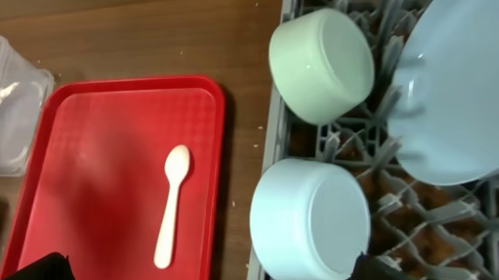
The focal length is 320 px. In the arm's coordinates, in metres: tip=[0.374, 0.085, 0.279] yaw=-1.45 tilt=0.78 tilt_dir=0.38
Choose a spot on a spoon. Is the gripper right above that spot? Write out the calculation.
Spoon: pixel (171, 208)
Spot straight below the gripper: (263, 263)
Gap right in the picture ≈ -0.121 m
Gap up in the picture ≈ 0.064 m
Picture right, in the arm's axes = (cos(yaw), sin(yaw)) = (cos(-1.45), sin(-1.45)) = (0.121, -0.993)
Picture up, in the arm's axes = (-sin(yaw), cos(yaw)) = (0.993, 0.121)
Move = gap right × picture right + gap up × picture up = -0.121 × (0.121, -0.993) + 0.064 × (0.993, 0.121) = (0.049, 0.128) m
Target = tip + move = (0.374, 0.085) + (0.049, 0.128) = (0.423, 0.213) m
Length of the move = √(0.049² + 0.128²) = 0.137 m
Lined up (within 0.02 m)? 0.137 ≥ 0.02, so no
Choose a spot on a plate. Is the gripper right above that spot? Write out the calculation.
Plate: pixel (467, 87)
Spot straight below the gripper: (263, 263)
Gap right in the picture ≈ 0.183 m
Gap up in the picture ≈ 0.147 m
Picture right, in the arm's axes = (cos(yaw), sin(yaw)) = (cos(-1.45), sin(-1.45)) = (0.121, -0.993)
Picture up, in the arm's axes = (-sin(yaw), cos(yaw)) = (0.993, 0.121)
Move = gap right × picture right + gap up × picture up = 0.183 × (0.121, -0.993) + 0.147 × (0.993, 0.121) = (0.168, -0.164) m
Target = tip + move = (0.374, 0.085) + (0.168, -0.164) = (0.542, -0.079) m
Length of the move = √(0.168² + (-0.164)²) = 0.235 m
Lined up (within 0.02 m)? 0.235 ≥ 0.02, so no
